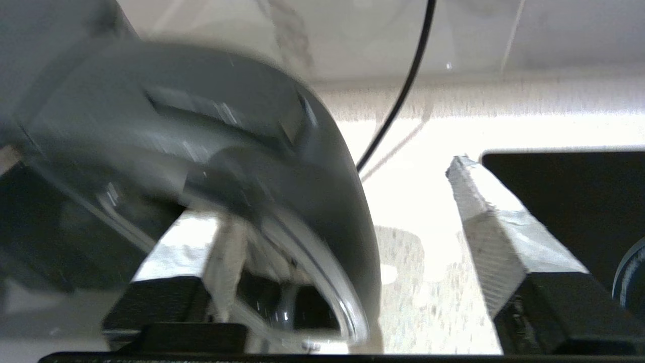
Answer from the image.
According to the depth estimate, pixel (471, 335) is 24.4 cm from the camera.
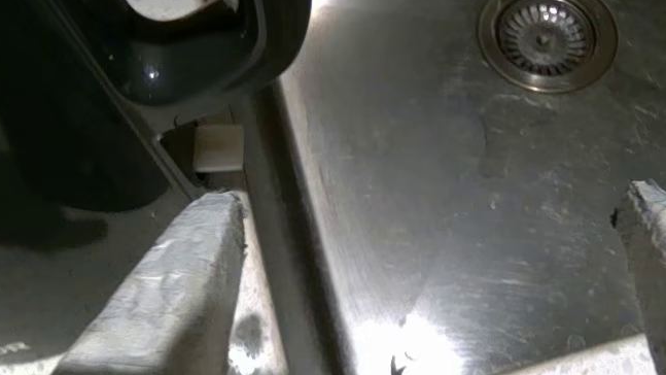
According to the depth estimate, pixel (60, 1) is 16.1 cm from the camera.
